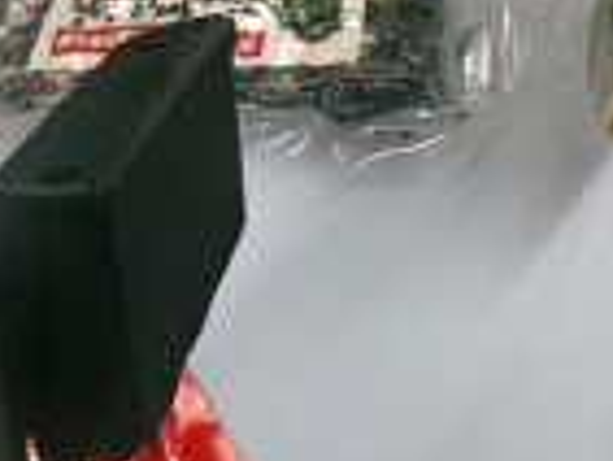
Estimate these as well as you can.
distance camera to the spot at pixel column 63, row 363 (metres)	0.084
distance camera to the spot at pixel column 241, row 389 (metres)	0.287
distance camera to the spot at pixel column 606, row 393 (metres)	0.271
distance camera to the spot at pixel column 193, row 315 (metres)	0.098
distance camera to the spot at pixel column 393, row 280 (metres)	0.300
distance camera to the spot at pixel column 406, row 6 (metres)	0.346
